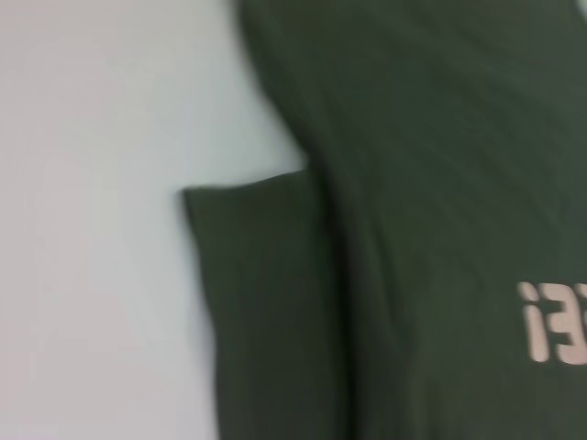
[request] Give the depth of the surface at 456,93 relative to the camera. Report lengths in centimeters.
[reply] Depth: 47.0 centimeters.
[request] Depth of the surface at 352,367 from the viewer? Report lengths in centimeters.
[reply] The surface at 352,367 sits about 28.4 centimeters away.
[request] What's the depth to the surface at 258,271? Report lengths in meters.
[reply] Somewhere near 0.287 meters.
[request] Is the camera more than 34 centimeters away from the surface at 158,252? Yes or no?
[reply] No
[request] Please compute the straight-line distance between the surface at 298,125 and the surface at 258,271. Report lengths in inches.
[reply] About 4.6 inches, straight-line.
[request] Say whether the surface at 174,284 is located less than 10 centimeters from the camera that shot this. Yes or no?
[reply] No
